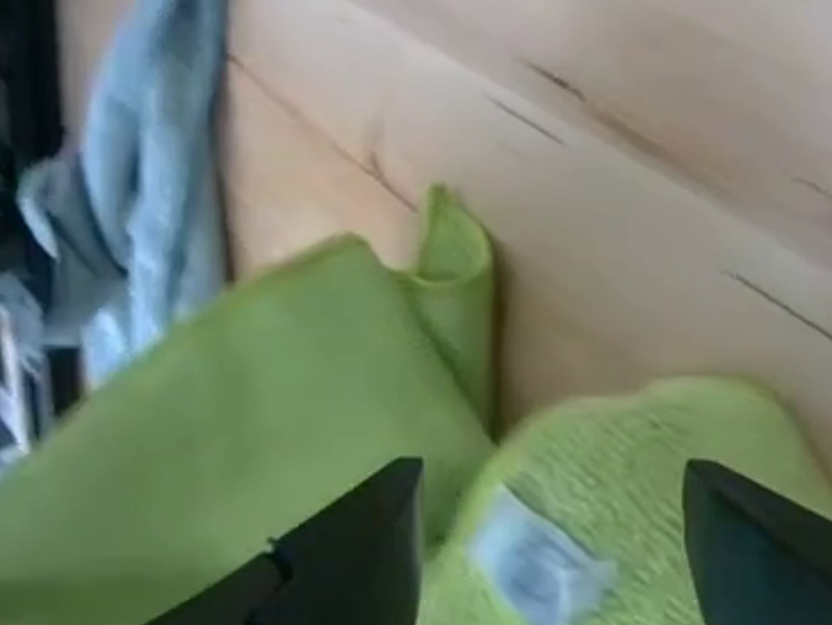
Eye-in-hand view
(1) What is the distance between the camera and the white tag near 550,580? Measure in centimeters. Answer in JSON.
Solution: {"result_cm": 14.6}
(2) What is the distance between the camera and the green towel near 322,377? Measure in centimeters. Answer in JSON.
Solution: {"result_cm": 19.0}
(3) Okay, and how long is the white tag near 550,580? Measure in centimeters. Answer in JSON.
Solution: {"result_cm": 2.7}
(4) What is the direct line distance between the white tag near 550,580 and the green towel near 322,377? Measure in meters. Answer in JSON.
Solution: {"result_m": 0.080}
